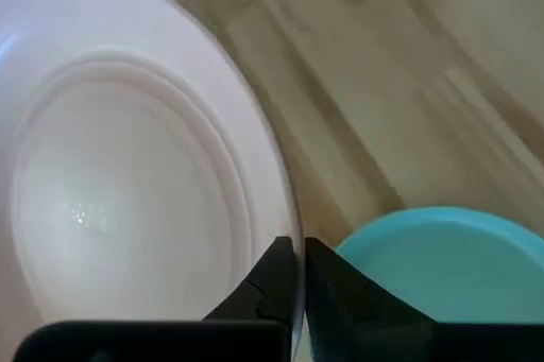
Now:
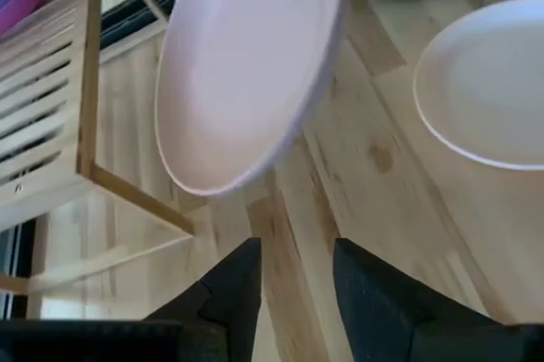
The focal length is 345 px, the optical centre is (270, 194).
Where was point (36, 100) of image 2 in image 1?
out of view
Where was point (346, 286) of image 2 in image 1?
on the gripper
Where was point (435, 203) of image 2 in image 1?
[422, 19]
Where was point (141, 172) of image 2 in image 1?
hidden
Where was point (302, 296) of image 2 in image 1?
[301, 166]
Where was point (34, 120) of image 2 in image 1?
out of view
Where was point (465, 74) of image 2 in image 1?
out of view
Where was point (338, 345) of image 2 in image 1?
[351, 201]
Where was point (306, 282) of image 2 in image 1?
[302, 151]
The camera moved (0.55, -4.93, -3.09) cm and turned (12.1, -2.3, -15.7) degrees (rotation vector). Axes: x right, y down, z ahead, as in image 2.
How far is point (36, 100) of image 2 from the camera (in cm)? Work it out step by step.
Match in image 1: out of view, so can't triangulate
Estimated depth ≈ 30.9 cm
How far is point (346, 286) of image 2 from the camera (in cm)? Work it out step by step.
Match in image 1: it moves with the camera, so can't triangulate
Estimated depth ≈ 9.1 cm
